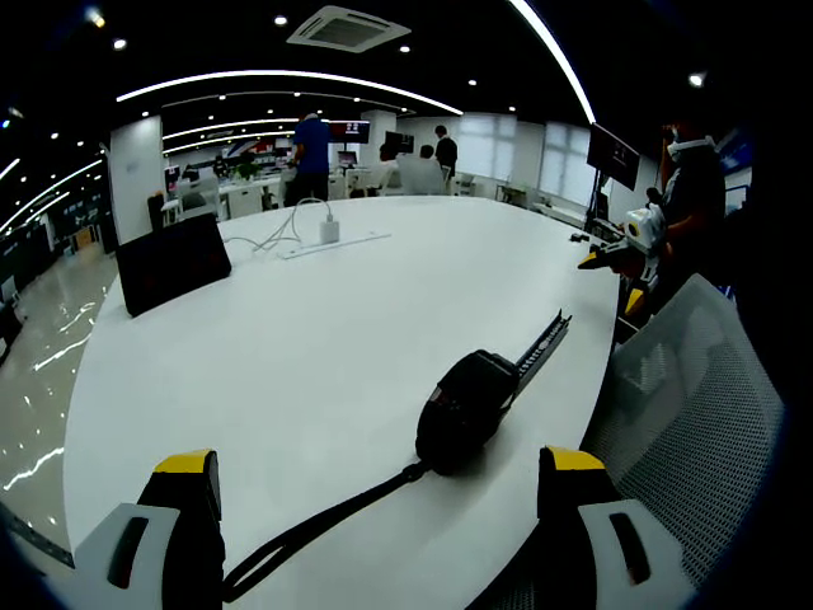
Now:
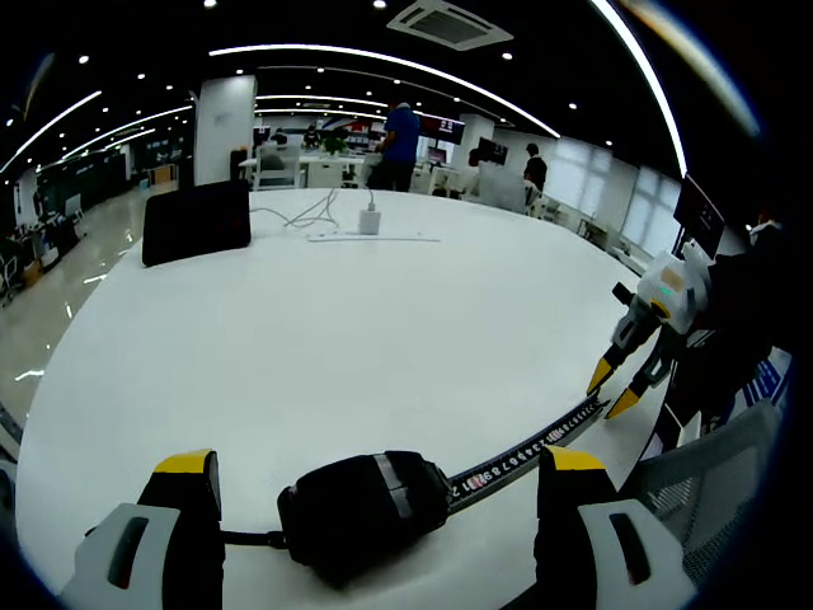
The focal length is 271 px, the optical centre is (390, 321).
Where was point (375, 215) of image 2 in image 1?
[334, 224]
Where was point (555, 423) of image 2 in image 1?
[540, 338]
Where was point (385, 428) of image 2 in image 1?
[433, 371]
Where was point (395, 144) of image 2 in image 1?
[307, 156]
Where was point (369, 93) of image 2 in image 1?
[270, 111]
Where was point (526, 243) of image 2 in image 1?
[459, 220]
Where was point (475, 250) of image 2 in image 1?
[422, 236]
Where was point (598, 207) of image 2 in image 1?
[512, 170]
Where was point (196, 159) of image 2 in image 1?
[115, 214]
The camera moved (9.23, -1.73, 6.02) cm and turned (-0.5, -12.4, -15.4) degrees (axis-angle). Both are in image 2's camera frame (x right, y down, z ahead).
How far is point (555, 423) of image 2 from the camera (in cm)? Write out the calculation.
In image 1: (540, 338)
Lens distortion: too large to triangulate
Depth ≈ 21.5 cm
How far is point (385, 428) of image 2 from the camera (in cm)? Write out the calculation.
In image 1: (433, 371)
Lens distortion: small
Without the rotation = (433, 371) rotated by (0.5, 12.4, 15.4) degrees = (480, 389)
Shift in x = 480 − 385 = 95 px
Pixels from centre = 480 − 390 = 90 px
Depth = (focal length × move right − pixels from centre × move ahead) / shift = (271 × 9.23 − 90 × 6.02) / 95 = (2501.33 − 541.8) / 95 = 1959.53 / 95 = 20.6 cm
